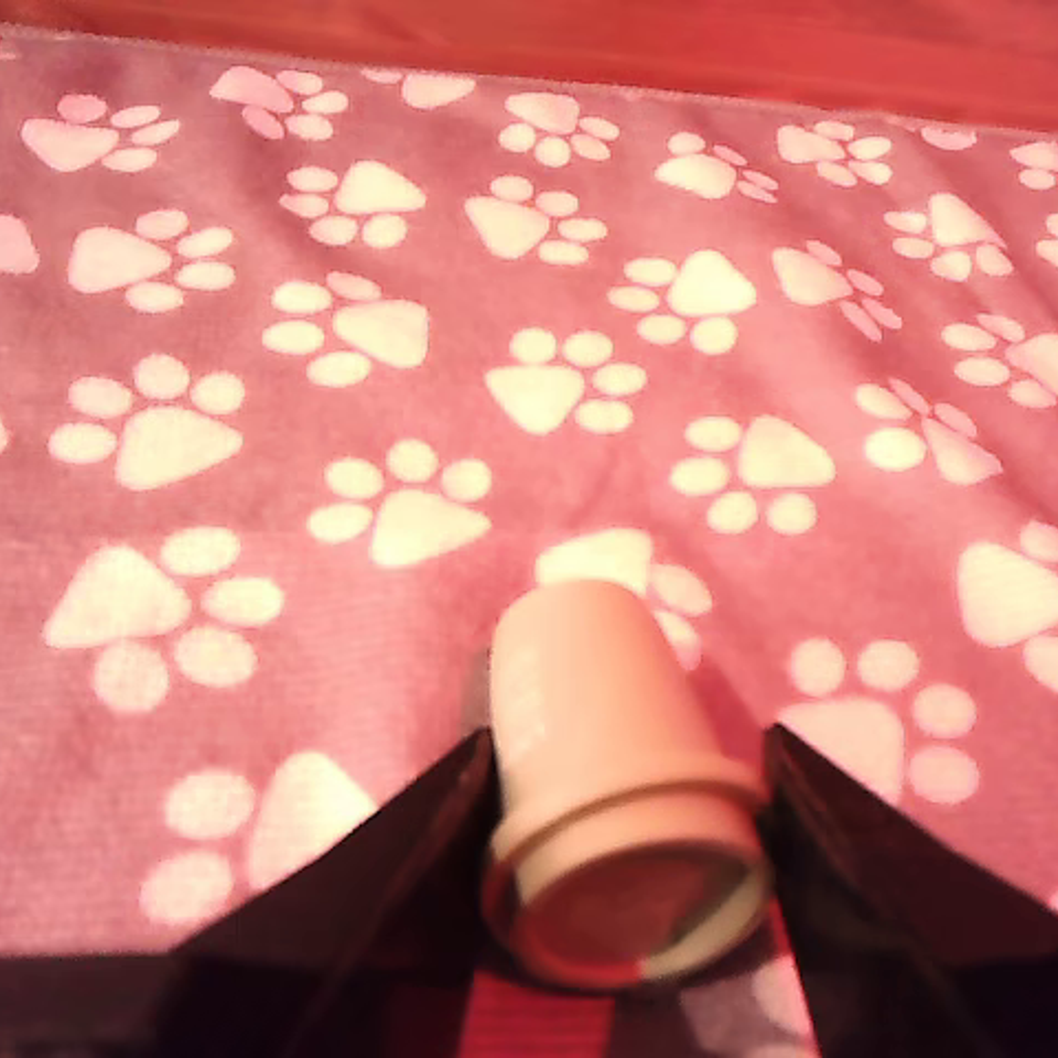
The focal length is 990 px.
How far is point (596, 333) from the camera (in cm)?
20.7
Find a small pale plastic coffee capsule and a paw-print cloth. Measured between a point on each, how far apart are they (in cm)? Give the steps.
Small pale plastic coffee capsule: pixel (627, 871), depth ~ 10.5 cm
Paw-print cloth: pixel (283, 362), depth ~ 18.9 cm
Offset in the image plane ~ 9.2 cm
Depth offset = 18.9 - 10.5 = 8.4 cm
Straight-line distance = sqrt(offset in the image plane**2 + depth offset**2) = sqrt(9.2**2 + 8.4**2) = 12.5 cm
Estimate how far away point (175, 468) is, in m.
0.17
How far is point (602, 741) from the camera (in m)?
0.11
